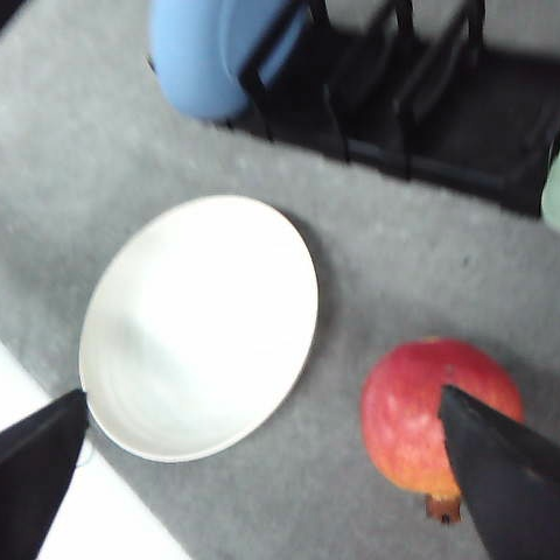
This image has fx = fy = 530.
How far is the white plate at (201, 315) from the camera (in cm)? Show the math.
True size: about 19.8 cm
Opposite edges: (121, 444), (276, 211)
Size in the image = sqrt((276 - 121)^2 + (444 - 211)^2) = 280 px
Distance from the camera = focal length * true size / size in the image = 530 * 19.8 / 280 = 37.5 cm
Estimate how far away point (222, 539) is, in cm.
33.6
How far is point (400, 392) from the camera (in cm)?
26.0
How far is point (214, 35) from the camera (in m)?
0.349
